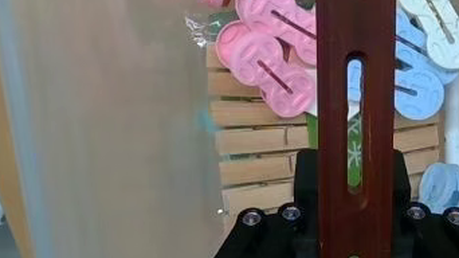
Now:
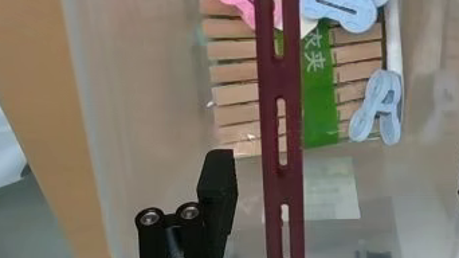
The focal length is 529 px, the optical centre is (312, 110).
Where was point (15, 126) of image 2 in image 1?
out of view
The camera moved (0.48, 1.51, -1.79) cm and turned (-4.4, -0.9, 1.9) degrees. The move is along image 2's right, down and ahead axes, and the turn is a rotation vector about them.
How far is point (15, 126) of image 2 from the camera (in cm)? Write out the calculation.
In image 1: out of view, so can't triangulate
Depth by eye ≈ 42.8 cm
